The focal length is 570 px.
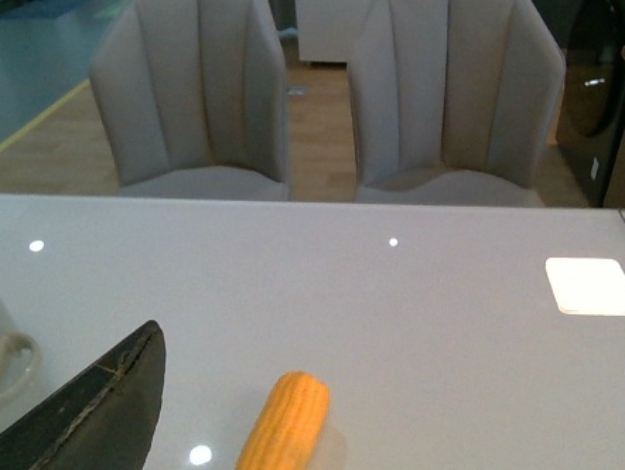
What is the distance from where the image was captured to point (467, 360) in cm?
55.7

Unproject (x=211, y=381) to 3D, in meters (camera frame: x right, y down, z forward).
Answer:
(-0.096, 0.140, 0.548)

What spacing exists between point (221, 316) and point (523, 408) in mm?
328

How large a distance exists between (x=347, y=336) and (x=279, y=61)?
777 mm

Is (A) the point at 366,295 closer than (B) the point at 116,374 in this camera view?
No

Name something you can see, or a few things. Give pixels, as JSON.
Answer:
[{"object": "chairs", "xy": [191, 85]}]

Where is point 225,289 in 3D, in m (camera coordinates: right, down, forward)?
(-0.102, 0.064, 0.673)

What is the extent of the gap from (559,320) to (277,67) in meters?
0.826

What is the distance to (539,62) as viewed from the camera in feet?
3.563

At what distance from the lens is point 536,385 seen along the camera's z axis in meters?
0.525

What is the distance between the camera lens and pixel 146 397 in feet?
0.305

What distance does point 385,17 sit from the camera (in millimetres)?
1146

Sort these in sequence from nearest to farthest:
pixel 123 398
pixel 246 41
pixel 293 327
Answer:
1. pixel 123 398
2. pixel 293 327
3. pixel 246 41

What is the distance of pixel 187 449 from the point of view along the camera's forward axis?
48.3 centimetres

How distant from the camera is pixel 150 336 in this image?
0.096 m

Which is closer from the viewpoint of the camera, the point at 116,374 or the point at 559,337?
the point at 116,374

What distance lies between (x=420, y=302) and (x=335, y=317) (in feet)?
0.326

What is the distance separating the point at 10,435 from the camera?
74mm
